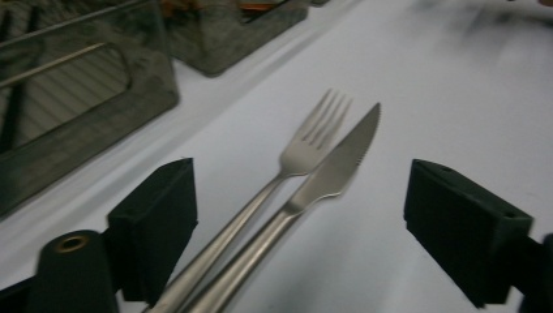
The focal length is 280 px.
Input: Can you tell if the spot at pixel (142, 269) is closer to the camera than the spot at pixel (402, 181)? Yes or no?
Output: Yes.
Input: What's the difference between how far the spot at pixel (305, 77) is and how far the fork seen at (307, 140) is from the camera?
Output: 4.6 centimetres.
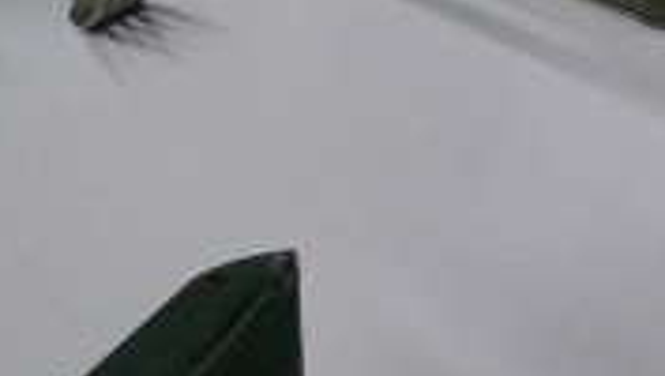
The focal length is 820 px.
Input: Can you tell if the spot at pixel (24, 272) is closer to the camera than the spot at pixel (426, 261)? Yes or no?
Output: No.
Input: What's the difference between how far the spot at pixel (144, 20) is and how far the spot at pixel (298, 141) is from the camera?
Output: 7.2 centimetres.
